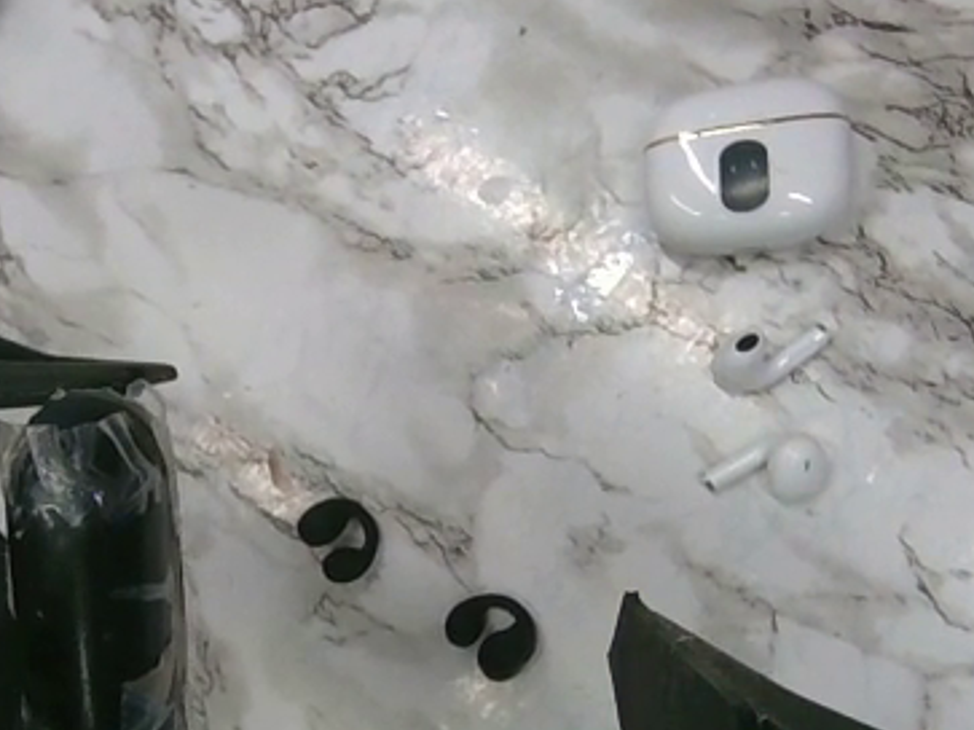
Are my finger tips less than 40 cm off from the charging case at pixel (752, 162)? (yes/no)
Yes
